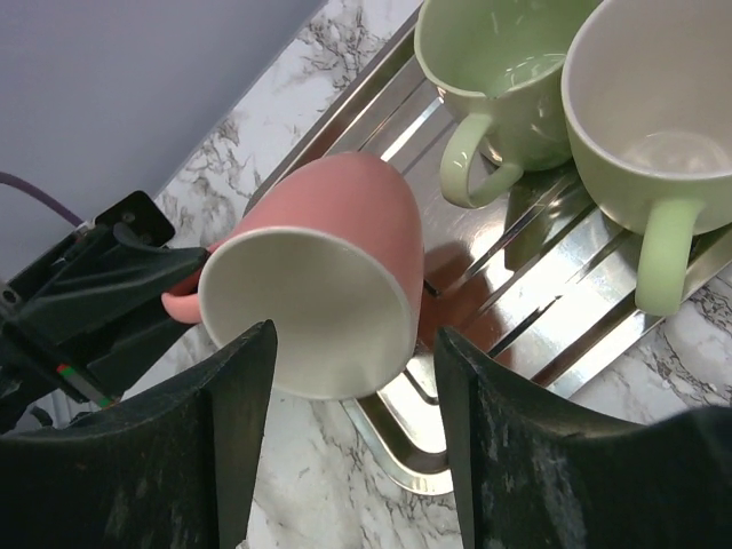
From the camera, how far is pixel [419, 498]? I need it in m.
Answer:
I'd say 0.250m.
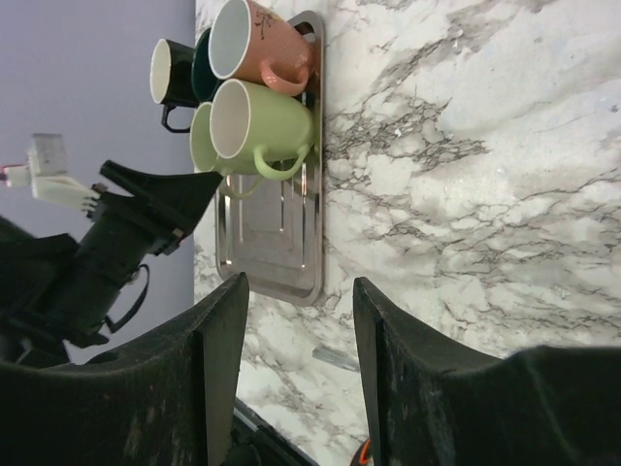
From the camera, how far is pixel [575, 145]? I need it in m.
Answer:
I'd say 0.254m.
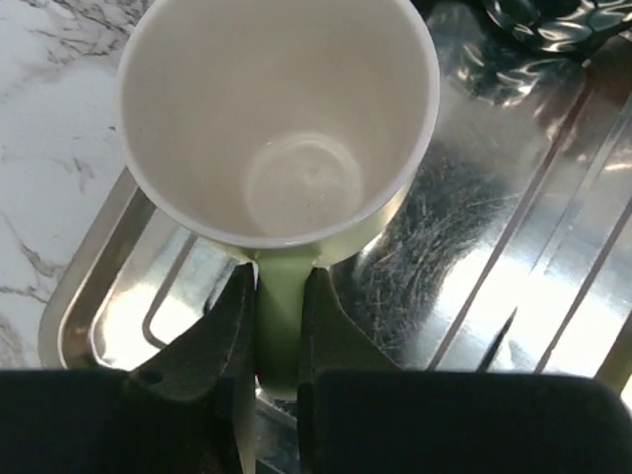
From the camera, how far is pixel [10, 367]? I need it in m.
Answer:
I'd say 0.259m.
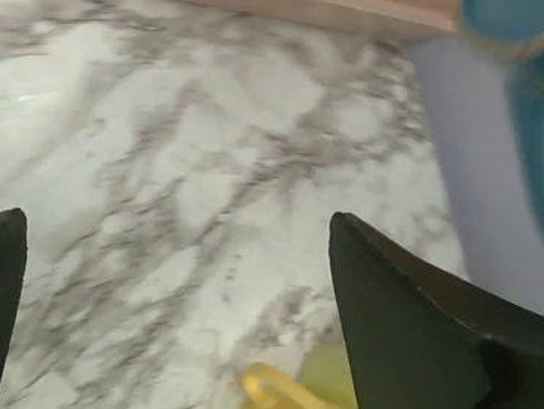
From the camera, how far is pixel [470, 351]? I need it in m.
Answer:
I'd say 0.076m.
